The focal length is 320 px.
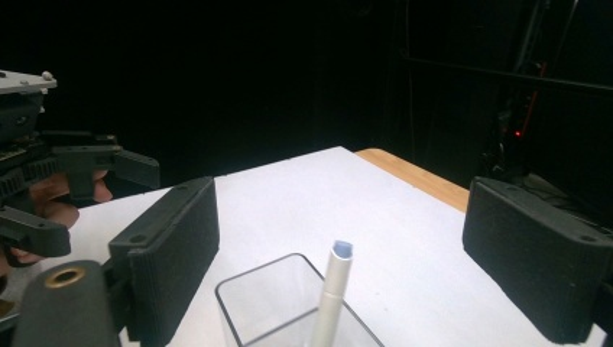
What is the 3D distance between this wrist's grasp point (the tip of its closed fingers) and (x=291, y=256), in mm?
113

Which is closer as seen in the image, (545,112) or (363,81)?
(363,81)

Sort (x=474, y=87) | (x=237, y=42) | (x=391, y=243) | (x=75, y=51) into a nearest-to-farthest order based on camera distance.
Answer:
(x=391, y=243), (x=75, y=51), (x=237, y=42), (x=474, y=87)

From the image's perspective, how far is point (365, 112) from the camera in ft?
4.977

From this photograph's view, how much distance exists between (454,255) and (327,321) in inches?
9.75

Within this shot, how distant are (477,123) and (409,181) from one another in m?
1.218

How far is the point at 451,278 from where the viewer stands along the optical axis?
335 mm

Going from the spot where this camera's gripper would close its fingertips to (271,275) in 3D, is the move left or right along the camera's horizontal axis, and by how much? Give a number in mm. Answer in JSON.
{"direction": "left", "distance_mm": 32}

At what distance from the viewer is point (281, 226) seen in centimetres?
41.5

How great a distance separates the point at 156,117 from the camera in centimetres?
102.0

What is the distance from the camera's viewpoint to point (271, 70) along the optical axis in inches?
46.51

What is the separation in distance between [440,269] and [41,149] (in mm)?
390

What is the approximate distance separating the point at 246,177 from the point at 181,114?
0.642 meters

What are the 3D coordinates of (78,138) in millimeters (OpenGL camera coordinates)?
(-194, 30, -266)

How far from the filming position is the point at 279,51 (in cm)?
117.4

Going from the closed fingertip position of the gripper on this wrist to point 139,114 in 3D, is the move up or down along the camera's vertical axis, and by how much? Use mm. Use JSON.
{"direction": "up", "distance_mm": 191}

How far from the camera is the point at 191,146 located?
1.112 metres

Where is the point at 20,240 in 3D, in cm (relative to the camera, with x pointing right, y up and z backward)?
(-16.7, -4.0, -18.3)

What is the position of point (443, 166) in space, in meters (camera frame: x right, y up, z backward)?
(0.757, 0.034, -1.734)

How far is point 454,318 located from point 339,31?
1230 millimetres

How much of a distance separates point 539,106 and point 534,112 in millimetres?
58

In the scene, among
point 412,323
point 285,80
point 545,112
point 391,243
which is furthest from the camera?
point 545,112

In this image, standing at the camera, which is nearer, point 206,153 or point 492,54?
point 206,153

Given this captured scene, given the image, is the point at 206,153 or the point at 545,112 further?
the point at 545,112

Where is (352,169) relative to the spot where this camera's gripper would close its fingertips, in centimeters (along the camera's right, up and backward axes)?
(7.4, 1.3, -45.8)

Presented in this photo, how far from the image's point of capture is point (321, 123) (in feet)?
4.578

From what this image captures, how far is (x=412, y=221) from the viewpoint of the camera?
42.7cm
